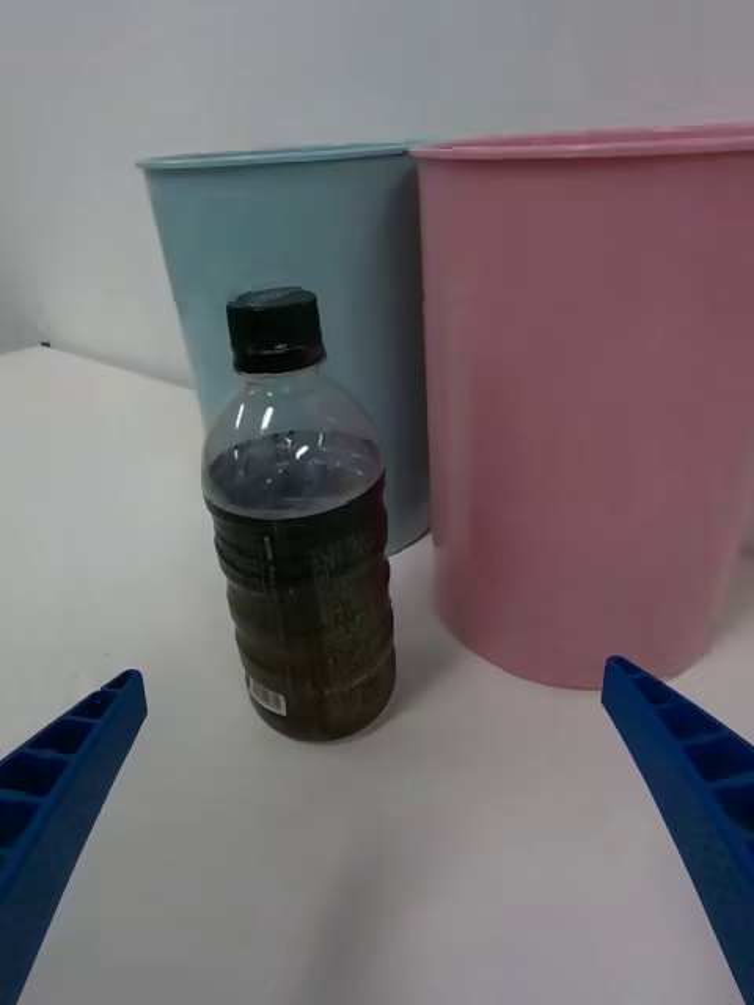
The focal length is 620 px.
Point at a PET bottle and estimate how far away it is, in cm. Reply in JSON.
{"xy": [299, 542], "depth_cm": 21.3}
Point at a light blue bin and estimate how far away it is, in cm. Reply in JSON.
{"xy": [369, 267], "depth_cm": 28.6}
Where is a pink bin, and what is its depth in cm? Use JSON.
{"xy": [597, 391], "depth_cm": 20.9}
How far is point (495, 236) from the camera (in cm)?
20.0
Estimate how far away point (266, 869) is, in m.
0.223
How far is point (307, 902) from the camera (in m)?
0.213
